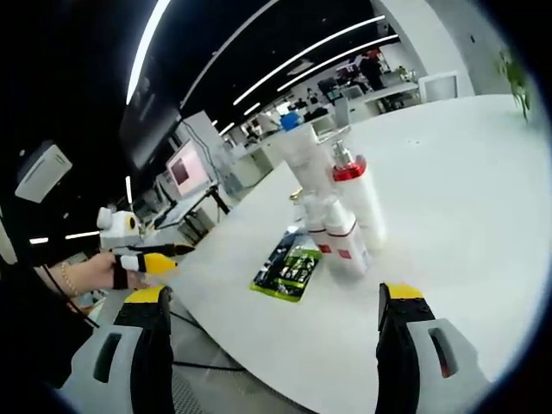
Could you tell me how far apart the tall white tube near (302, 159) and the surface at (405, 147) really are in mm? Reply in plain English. A straight line from the tall white tube near (302, 159) to the surface at (405, 147) would be 388 millimeters long.
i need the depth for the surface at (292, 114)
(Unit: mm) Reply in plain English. From the viewpoint of this photo, the surface at (292, 114) is 2654 millimeters away.
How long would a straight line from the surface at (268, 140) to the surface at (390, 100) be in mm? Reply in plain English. The vector from the surface at (268, 140) to the surface at (390, 100) has a length of 2460 millimeters.
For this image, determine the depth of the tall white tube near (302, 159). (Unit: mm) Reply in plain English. Seen from the camera, the tall white tube near (302, 159) lies at a depth of 222 millimeters.
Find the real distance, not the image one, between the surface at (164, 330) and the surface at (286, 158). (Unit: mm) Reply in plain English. A straight line from the surface at (164, 330) to the surface at (286, 158) would be 224 millimeters long.
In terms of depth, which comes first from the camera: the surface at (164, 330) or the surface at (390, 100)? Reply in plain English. Out of the surface at (164, 330) and the surface at (390, 100), closest to the camera is the surface at (164, 330).
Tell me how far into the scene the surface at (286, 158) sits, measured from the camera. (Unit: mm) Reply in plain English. From the viewpoint of this photo, the surface at (286, 158) is 234 millimeters away.
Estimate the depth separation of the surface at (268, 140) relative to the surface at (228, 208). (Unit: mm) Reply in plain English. The range offset of the surface at (268, 140) beyond the surface at (228, 208) is 2302 millimeters.
